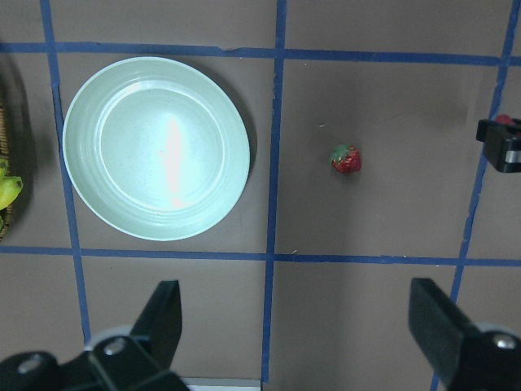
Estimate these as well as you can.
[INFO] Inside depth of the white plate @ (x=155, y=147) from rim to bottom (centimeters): 1.9
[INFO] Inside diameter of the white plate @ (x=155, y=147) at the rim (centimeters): 18.8
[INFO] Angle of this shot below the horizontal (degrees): 72
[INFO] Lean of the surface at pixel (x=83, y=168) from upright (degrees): 56
